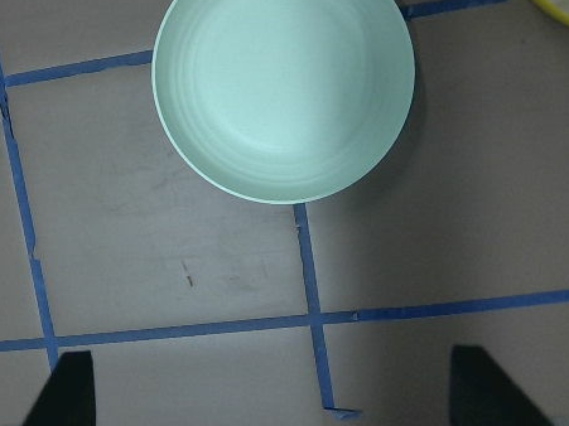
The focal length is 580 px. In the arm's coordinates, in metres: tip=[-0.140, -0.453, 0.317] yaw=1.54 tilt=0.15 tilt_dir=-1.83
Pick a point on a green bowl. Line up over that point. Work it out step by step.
Green bowl: at (285, 71)
Where the gripper would land: (297, 198)
Offset right in the picture ≈ -0.008 m
Offset up in the picture ≈ 0.100 m
Picture right, in the arm's axes = (cos(yaw), sin(yaw)) = (cos(1.54), sin(1.54)) = (0.031, 1.000)
Picture up, in the arm's axes = (-sin(yaw), cos(yaw)) = (-1.000, 0.031)
Move = offset right * picture right + offset up * picture up = -0.008 * (0.031, 1.000) + 0.100 * (-1.000, 0.031) = (-0.100, -0.005) m
New position = tip + move = (-0.140, -0.453) + (-0.100, -0.005) = (-0.240, -0.458) m
Distance to move = sqrt((-0.100)^2 + (-0.005)^2) = 0.100 m
Lined up before the move (within 0.02 m)? 0.100 >= 0.02, so no
